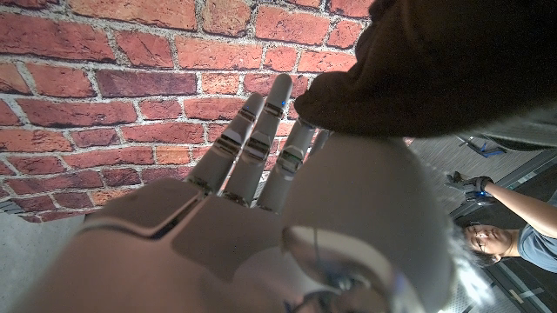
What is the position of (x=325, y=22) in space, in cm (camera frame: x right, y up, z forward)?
(10.3, 30.7, 45.4)

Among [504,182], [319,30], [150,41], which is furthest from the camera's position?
[504,182]

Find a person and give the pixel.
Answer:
(492,239)

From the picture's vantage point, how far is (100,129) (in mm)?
458

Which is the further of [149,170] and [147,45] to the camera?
[149,170]

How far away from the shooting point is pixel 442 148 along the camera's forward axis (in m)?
1.638

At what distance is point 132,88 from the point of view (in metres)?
0.419

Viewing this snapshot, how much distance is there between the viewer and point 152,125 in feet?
1.622

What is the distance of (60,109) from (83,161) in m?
0.146

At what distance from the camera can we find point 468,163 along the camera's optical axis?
1.515 m

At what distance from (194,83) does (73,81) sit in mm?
218

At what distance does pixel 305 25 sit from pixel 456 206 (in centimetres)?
196.0

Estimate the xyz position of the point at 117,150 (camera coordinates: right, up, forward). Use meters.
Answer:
(-0.434, 0.031, 0.510)

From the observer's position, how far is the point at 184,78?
0.439 metres

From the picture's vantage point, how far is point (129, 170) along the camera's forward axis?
0.561 m

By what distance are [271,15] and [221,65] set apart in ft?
0.480

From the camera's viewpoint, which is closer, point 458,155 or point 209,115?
point 209,115

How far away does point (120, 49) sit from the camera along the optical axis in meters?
0.366
